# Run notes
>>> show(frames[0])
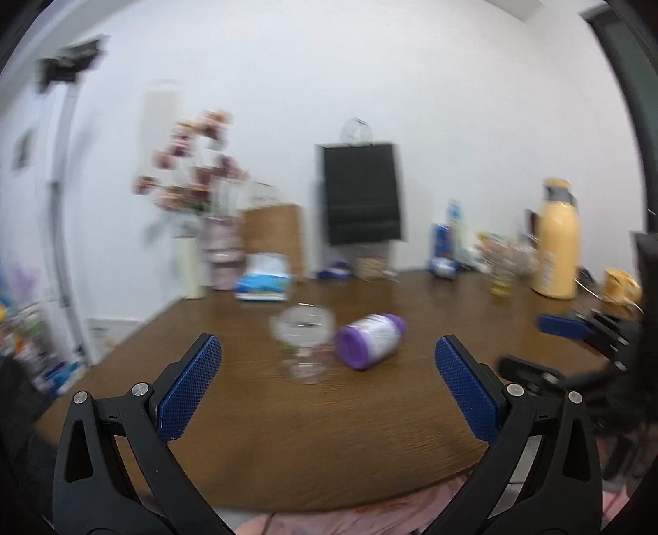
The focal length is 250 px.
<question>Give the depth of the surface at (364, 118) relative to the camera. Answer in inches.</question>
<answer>32.6 inches</answer>
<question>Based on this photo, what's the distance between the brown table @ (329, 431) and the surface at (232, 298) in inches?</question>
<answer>21.7 inches</answer>
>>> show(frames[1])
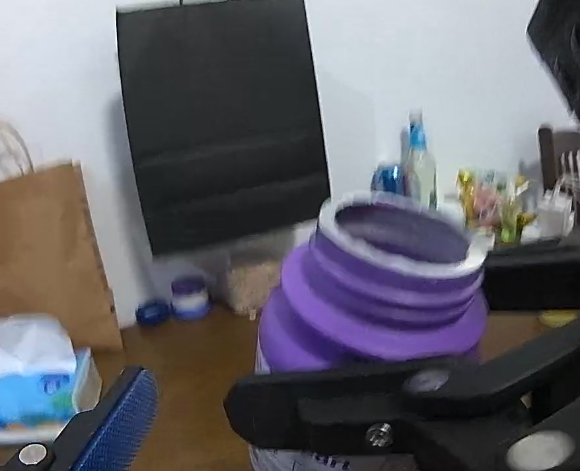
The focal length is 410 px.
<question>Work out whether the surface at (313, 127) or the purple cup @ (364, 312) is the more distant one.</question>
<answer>The surface at (313, 127)</answer>
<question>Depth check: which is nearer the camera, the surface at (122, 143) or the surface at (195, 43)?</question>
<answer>The surface at (195, 43)</answer>
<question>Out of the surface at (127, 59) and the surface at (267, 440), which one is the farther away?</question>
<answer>The surface at (127, 59)</answer>
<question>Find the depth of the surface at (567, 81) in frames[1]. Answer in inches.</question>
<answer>4.2 inches</answer>
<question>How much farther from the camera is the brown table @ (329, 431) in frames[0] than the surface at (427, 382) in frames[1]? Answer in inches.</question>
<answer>6.3 inches</answer>
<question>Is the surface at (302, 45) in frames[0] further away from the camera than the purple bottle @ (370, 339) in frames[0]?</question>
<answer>Yes</answer>
